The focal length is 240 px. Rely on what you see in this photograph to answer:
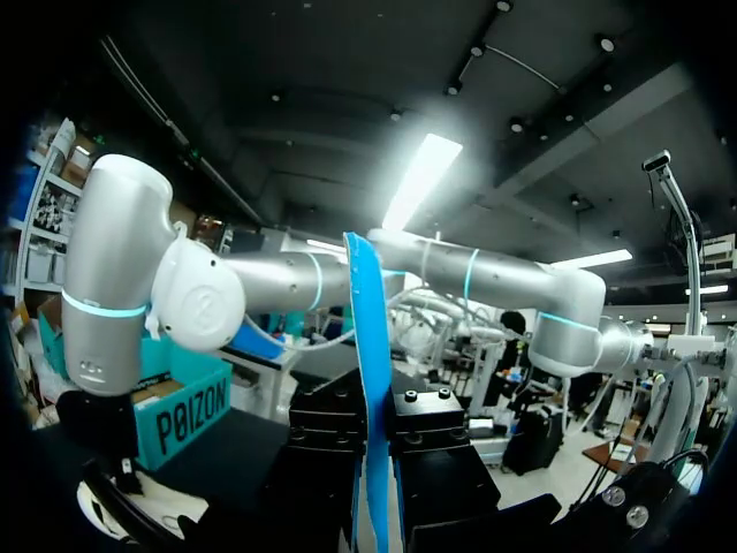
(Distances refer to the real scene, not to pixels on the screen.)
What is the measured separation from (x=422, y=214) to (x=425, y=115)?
6.016ft

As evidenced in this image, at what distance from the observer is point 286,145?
101.52 inches

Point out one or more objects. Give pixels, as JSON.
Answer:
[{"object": "insole", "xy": [366, 347]}]

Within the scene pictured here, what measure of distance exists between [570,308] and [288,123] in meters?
2.884

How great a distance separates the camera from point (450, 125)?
1.761m

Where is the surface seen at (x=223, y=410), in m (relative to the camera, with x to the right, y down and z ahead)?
(-0.462, 0.388, 0.563)

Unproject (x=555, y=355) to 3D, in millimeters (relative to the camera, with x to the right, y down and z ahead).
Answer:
(290, 116, 301)

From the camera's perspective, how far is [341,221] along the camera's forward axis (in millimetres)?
4437

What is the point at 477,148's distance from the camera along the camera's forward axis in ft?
6.311

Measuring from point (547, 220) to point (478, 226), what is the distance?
3.769 feet

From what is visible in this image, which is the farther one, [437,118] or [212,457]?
[437,118]

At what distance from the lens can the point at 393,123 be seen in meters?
1.938

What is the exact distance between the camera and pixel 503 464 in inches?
55.74

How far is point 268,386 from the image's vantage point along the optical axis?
46.72 inches

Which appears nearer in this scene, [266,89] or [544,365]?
[544,365]

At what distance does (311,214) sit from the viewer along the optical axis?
4.342 m

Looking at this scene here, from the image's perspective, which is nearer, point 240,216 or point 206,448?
point 206,448

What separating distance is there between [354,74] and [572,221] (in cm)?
299.3
